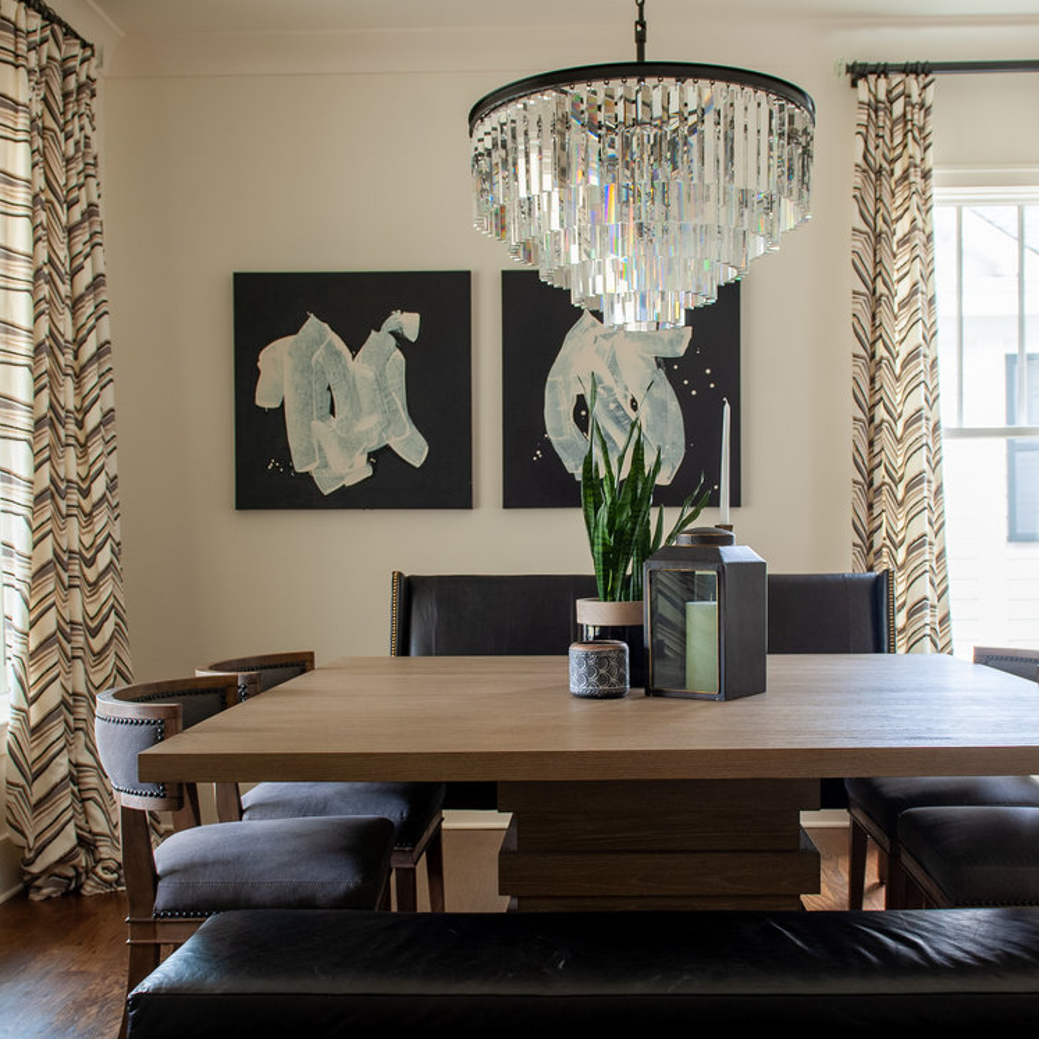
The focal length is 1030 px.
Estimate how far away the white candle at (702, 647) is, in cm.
179.1
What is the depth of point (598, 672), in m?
1.832
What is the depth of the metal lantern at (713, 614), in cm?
178.1
